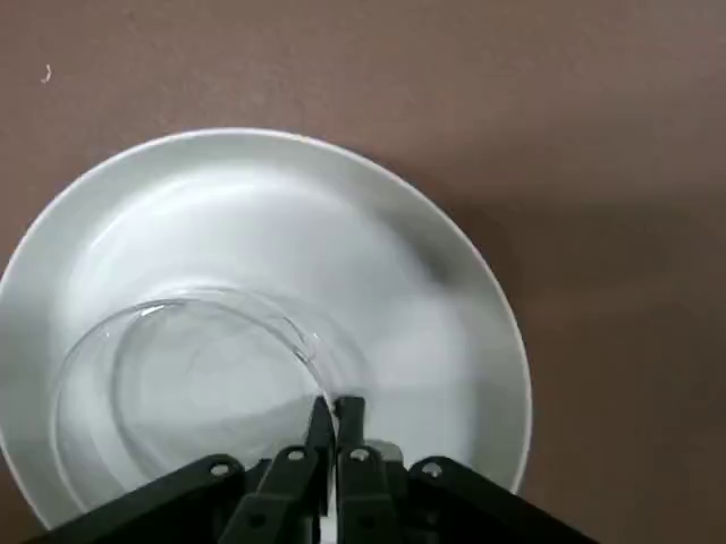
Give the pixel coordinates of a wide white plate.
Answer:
(431, 396)

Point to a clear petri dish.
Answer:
[203, 374]

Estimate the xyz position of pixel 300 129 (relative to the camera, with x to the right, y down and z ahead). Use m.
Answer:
(-0.021, -0.049, 0.143)

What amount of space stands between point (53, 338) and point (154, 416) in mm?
45

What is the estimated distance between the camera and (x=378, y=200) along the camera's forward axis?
0.445 feet

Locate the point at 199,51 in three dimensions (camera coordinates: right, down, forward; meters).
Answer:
(-0.053, -0.073, 0.141)

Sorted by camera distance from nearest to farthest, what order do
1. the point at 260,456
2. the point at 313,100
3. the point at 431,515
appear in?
the point at 431,515, the point at 313,100, the point at 260,456

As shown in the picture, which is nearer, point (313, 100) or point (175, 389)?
point (313, 100)

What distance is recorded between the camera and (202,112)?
0.14m

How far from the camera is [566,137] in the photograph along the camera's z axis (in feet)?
0.45

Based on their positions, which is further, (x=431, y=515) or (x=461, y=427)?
(x=461, y=427)

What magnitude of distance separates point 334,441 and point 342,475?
0.109 ft

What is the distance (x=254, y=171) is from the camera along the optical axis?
0.14 meters

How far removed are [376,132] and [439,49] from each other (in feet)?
0.10

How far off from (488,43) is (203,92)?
9.2 centimetres

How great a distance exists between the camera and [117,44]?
14.2 cm

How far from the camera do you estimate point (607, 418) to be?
6.13 inches

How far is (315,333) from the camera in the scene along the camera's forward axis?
0.501ft

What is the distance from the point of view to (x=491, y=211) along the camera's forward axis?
144 mm
